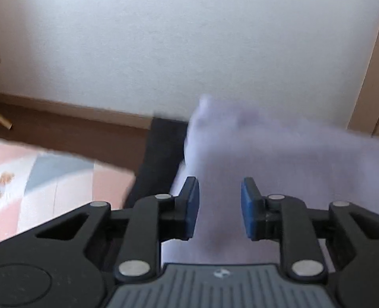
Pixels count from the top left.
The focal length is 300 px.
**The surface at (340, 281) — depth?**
0.05 m

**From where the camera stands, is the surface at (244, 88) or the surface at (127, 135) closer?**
the surface at (244, 88)

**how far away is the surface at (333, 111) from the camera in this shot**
1.21 m

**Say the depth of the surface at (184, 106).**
1.38 m

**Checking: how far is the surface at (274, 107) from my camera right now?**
1.26 m

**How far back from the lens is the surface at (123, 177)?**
0.49 m

